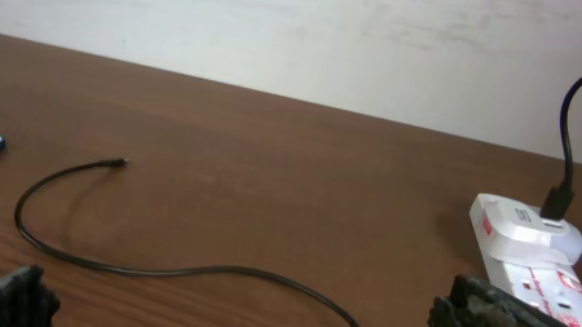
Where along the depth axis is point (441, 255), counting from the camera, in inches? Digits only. 15.4
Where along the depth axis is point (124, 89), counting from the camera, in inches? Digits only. 21.8
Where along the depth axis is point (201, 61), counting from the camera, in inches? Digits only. 24.5
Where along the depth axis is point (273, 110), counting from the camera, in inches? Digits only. 23.0
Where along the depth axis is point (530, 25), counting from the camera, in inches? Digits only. 21.2
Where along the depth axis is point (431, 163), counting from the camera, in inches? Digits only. 21.2
